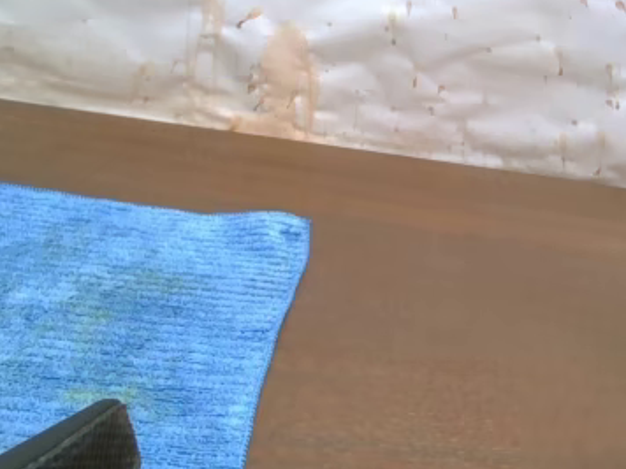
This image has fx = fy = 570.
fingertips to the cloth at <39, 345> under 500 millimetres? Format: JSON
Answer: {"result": true}
